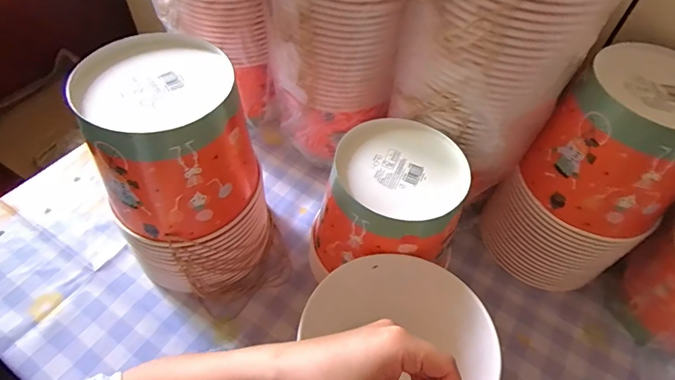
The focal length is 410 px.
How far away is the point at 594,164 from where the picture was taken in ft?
1.282

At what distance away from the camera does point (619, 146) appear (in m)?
0.369

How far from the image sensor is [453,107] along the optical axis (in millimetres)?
407

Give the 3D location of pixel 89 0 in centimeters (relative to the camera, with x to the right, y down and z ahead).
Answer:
(-56.6, -43.1, 93.3)

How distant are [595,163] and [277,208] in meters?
0.376

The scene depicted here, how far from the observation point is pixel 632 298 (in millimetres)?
481

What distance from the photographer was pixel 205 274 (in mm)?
462

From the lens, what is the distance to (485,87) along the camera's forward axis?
0.370 meters

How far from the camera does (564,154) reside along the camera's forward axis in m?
0.415

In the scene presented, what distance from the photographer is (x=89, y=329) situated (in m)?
0.461

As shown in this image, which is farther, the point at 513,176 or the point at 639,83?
the point at 513,176

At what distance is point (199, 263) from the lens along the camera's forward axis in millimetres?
439

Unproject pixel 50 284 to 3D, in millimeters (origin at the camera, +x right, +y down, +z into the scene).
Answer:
(-339, 112, 482)

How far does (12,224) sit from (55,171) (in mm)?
94

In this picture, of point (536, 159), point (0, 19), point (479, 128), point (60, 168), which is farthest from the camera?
point (0, 19)

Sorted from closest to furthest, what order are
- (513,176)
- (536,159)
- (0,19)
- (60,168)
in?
(536,159), (513,176), (60,168), (0,19)

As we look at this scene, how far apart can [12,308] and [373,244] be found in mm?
416

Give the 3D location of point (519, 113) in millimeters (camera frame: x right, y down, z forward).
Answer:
(171, -72, 388)

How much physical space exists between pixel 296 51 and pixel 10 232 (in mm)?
428

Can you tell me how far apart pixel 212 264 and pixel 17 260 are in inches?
10.10

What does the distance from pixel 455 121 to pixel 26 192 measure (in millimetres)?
566

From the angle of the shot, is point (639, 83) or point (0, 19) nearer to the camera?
point (639, 83)
